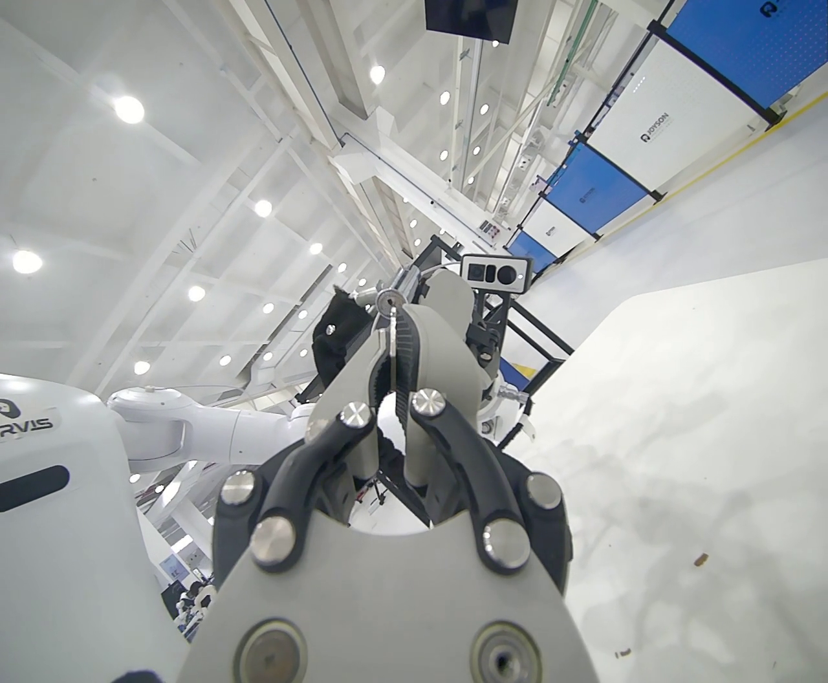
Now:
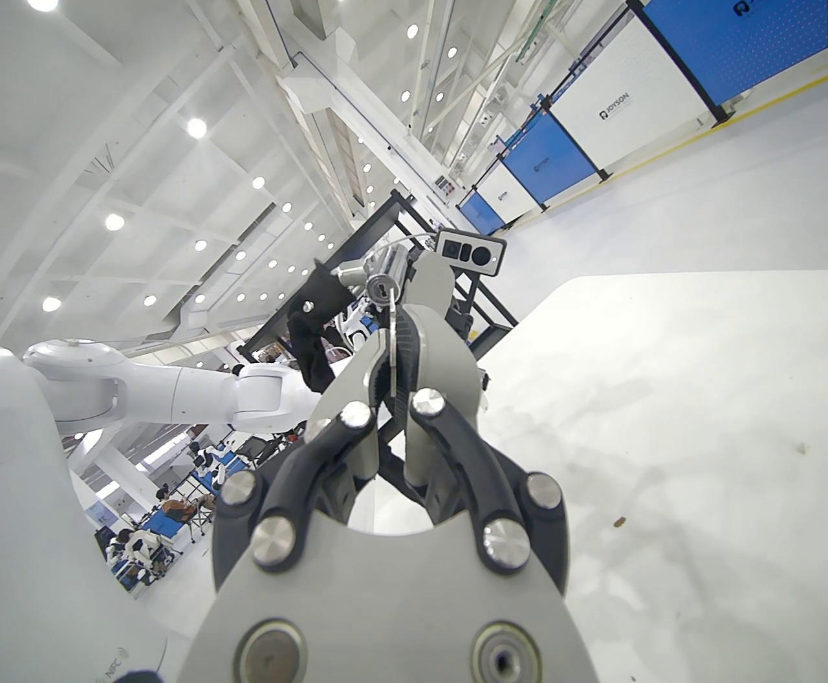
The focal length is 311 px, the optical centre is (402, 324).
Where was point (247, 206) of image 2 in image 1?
[307, 270]
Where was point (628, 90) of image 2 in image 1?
[667, 110]
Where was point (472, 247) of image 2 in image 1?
[496, 267]
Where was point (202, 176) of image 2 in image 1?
[269, 247]
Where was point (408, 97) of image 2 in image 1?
[446, 156]
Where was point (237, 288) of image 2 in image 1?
[300, 344]
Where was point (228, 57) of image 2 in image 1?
[287, 146]
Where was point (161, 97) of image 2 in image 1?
[233, 186]
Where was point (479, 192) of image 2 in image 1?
[525, 231]
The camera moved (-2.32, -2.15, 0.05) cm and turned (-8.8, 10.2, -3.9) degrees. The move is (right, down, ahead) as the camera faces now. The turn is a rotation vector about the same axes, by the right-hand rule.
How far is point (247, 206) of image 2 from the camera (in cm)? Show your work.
Match in image 1: (307, 270)
Lens distortion: small
Corrected for the turn = (307, 270) rotated by (8.8, -10.2, 3.9) degrees = (243, 203)
Disparity in x = 243 - 247 = -4 px, too small to triangulate
Depth by eye: about 501.0 cm
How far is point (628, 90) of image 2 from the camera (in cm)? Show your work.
Match in image 1: (667, 110)
Lens distortion: too large to triangulate
Depth by eye: about 281.3 cm
